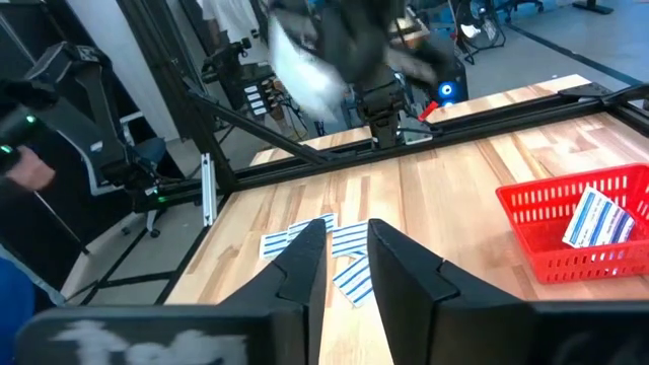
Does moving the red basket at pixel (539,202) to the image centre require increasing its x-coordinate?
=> no
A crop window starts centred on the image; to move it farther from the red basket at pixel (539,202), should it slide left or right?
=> left
